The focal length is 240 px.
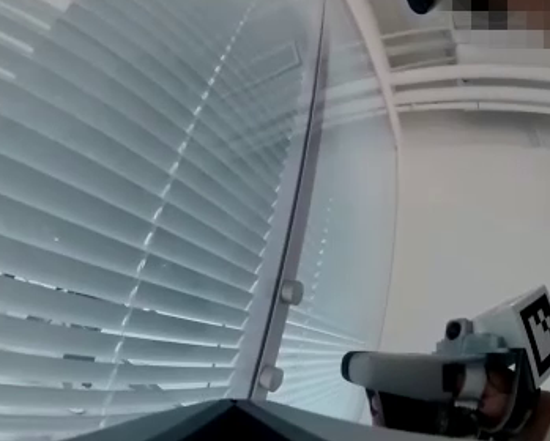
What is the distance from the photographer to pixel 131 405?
13.5cm

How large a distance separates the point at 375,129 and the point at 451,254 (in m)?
0.834

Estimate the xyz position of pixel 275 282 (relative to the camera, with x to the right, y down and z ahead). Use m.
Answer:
(0.001, 0.076, 0.288)

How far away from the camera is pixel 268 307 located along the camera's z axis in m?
0.274

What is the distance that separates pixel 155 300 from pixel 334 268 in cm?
43.9

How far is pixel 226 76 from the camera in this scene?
27.0cm

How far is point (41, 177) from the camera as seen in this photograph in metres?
0.114

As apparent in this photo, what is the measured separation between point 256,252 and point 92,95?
9.00 inches

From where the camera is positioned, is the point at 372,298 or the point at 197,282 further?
the point at 372,298

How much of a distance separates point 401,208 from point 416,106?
0.880m

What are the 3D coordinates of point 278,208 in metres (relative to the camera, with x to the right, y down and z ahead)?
(0.004, -0.016, 0.325)

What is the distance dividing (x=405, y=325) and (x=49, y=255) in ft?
4.663

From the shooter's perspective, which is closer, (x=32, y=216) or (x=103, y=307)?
(x=32, y=216)

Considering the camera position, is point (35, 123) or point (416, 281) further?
point (416, 281)

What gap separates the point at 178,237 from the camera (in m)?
0.202

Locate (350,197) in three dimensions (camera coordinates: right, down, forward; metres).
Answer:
(0.203, -0.064, 0.656)

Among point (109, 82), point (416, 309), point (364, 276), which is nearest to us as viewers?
point (109, 82)

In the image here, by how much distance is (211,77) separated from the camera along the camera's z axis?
25.1 cm

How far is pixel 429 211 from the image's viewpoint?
4.684 feet

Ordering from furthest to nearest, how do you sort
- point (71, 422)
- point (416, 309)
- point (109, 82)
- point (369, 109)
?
point (416, 309)
point (369, 109)
point (109, 82)
point (71, 422)

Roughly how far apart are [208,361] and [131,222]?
16.2 cm

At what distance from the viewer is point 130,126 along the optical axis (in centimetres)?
17.1

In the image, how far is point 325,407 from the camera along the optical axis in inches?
20.81
